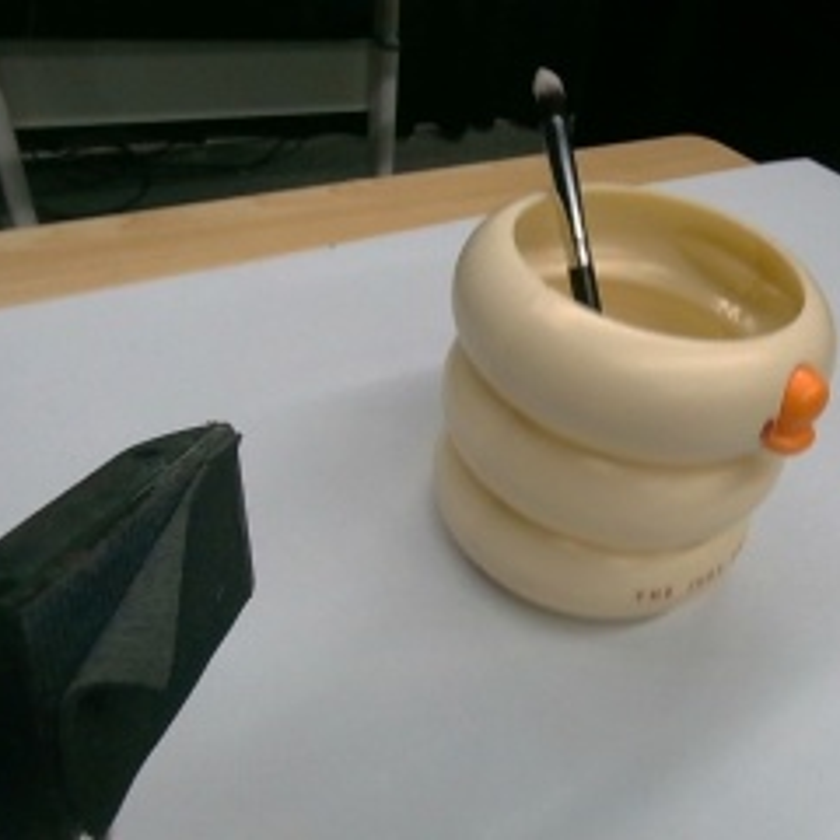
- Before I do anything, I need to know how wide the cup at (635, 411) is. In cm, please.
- 9.6 cm
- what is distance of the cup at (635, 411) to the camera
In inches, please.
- 6.7 in
